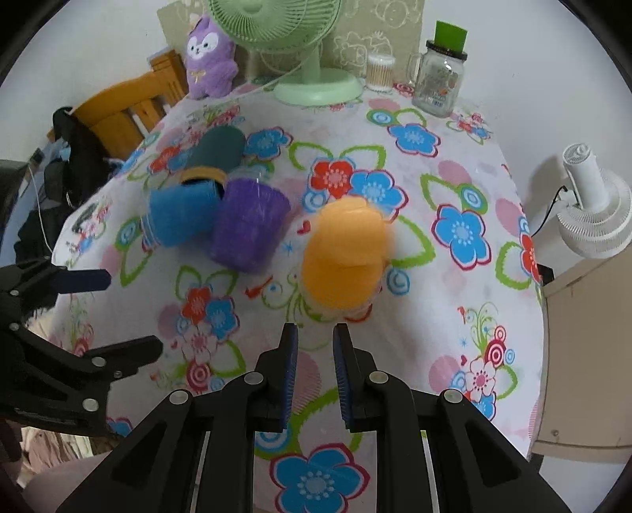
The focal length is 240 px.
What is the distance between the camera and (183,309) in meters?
0.223

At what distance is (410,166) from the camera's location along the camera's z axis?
0.279 m

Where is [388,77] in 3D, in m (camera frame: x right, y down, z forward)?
(0.145, -0.373, 0.345)

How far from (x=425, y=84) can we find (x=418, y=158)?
0.551 feet

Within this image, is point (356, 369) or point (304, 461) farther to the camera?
point (304, 461)

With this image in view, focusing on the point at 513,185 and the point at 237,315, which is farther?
the point at 513,185

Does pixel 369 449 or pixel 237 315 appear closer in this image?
pixel 369 449

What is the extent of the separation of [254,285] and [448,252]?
20.1 cm

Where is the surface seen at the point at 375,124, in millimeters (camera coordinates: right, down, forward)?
(96, -225, 320)

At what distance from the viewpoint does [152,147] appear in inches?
13.99

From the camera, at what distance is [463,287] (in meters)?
0.212

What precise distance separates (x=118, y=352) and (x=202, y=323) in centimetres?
12.6

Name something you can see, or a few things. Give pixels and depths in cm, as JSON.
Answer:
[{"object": "orange cup", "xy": [344, 255], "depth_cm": 14.5}, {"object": "tabletop", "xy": [454, 316], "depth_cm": 20.2}]

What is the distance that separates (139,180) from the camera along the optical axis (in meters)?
0.317

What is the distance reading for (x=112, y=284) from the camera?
0.241m

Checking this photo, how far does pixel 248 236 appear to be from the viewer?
0.631 feet

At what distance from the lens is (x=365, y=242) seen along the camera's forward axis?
0.483ft

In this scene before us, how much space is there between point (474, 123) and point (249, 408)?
0.537 m
